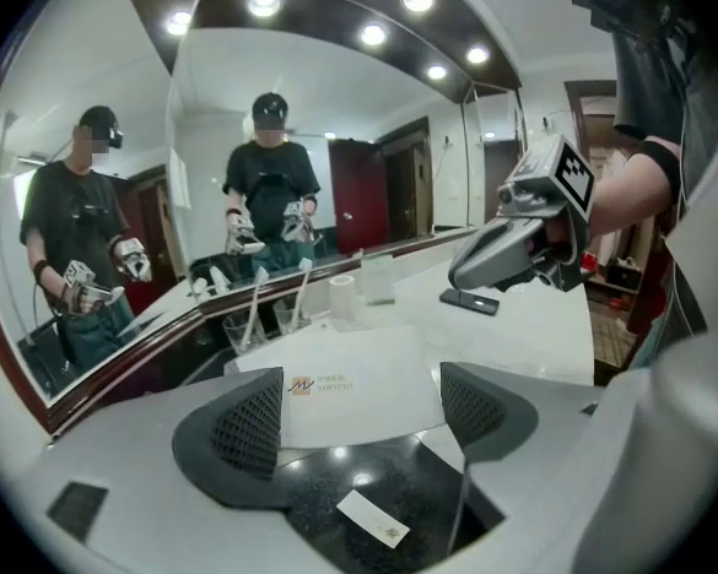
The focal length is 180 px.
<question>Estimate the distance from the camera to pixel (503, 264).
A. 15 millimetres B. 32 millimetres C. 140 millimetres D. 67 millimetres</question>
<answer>C</answer>
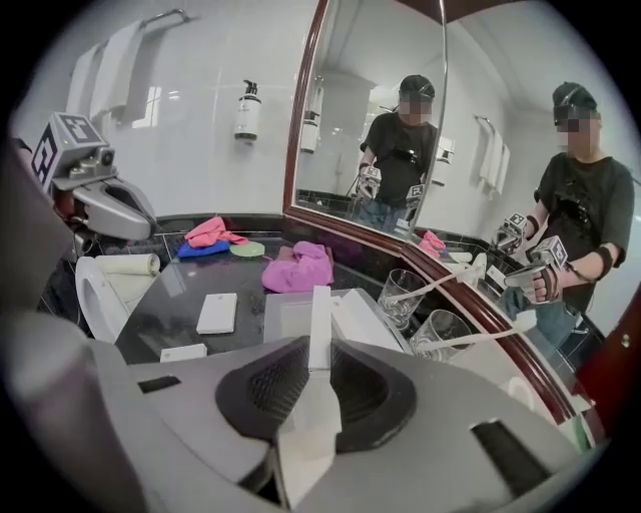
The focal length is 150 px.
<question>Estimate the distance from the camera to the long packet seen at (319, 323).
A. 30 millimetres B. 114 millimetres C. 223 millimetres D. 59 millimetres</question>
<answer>B</answer>
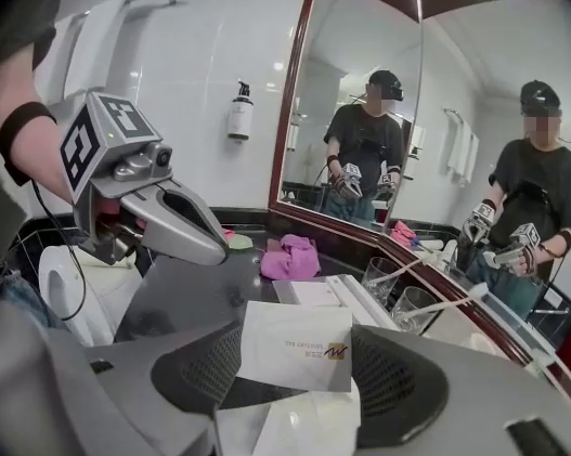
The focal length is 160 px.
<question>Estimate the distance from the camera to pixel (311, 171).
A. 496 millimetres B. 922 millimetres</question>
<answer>A</answer>
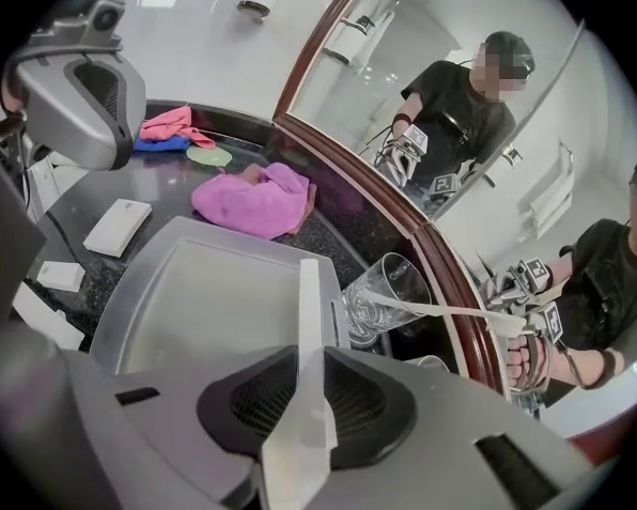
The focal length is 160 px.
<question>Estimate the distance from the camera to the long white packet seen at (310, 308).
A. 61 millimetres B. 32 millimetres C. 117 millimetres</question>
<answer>C</answer>
